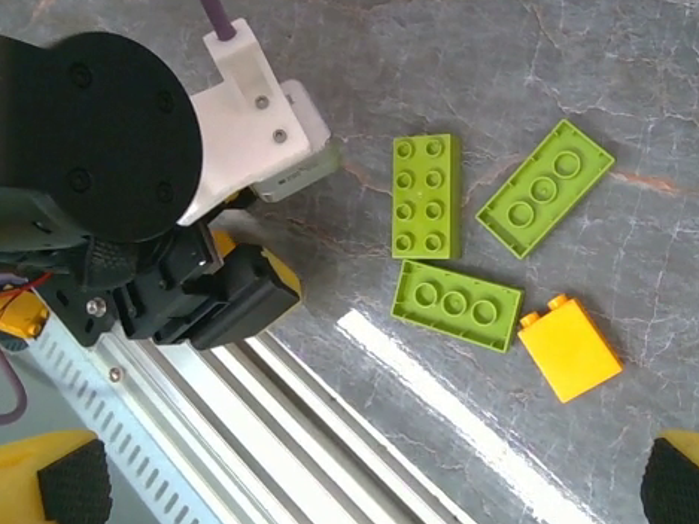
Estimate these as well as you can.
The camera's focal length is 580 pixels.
- How far in front of the end effector tip, along its axis, is the orange lego located at column 577, row 360?
- Approximately 147 mm.
- how far left or right do the fingers have to go to be in line with the orange lego located at column 577, row 360
- Right by 94 mm.
- What is the depth value of the green brick located at column 567, row 164?
- Approximately 280 mm.
- The green brick located at column 567, row 164 is on the left or the right of the end effector?
- Right.
